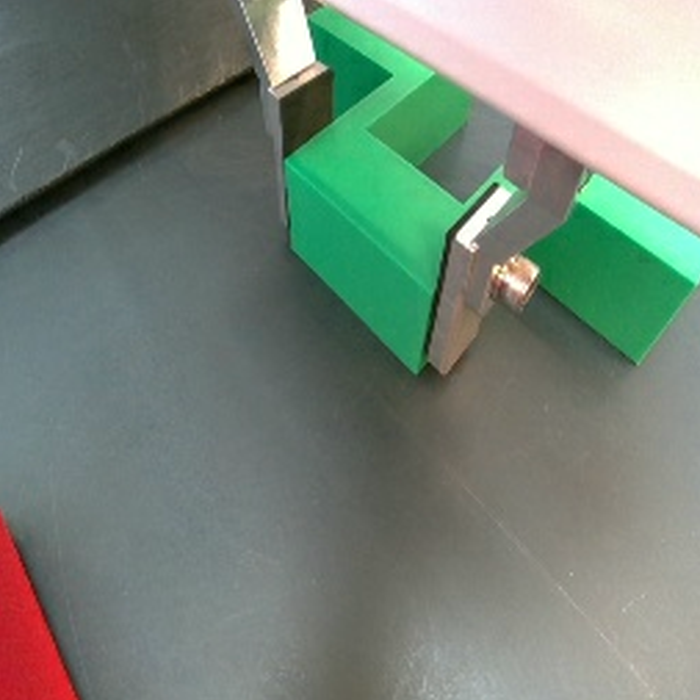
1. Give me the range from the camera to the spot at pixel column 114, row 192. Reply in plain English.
From the lens, the spot at pixel column 114, row 192 is about 7 in away.
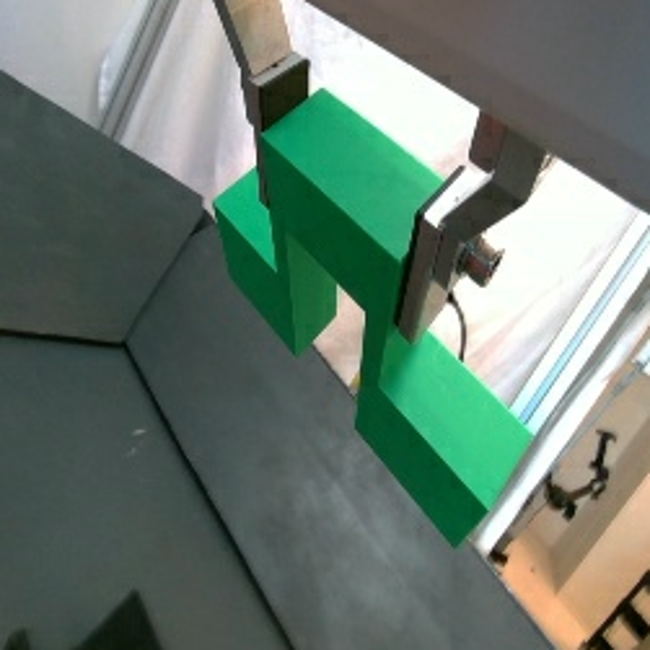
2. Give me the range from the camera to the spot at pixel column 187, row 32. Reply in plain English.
From the lens, the spot at pixel column 187, row 32 is about 34 in away.
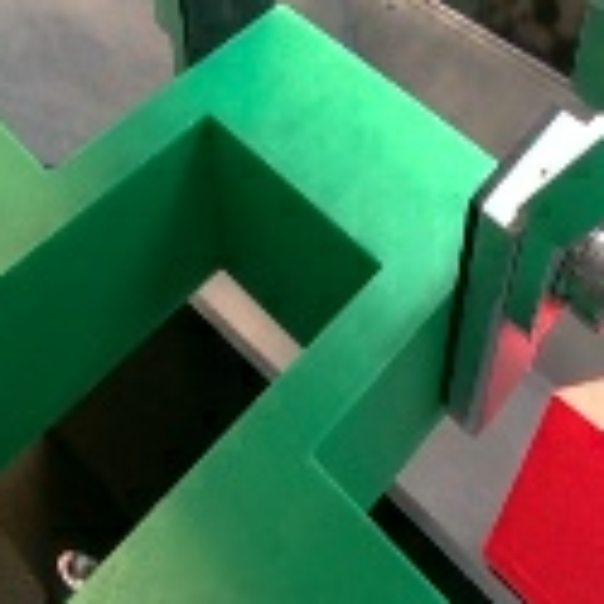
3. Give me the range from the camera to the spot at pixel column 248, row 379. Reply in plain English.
From the lens, the spot at pixel column 248, row 379 is about 6 in away.
